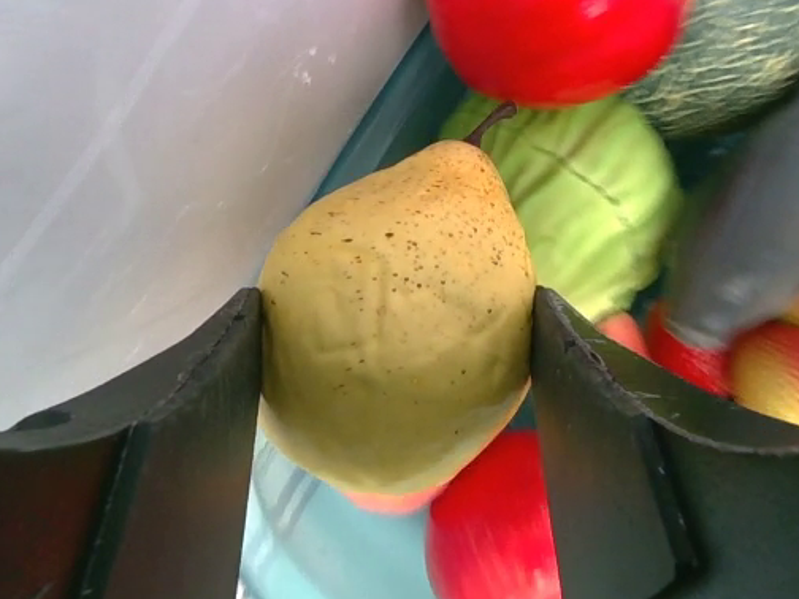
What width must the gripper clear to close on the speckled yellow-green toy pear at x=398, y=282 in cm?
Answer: 6
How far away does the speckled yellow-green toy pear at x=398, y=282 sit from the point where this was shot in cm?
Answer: 12
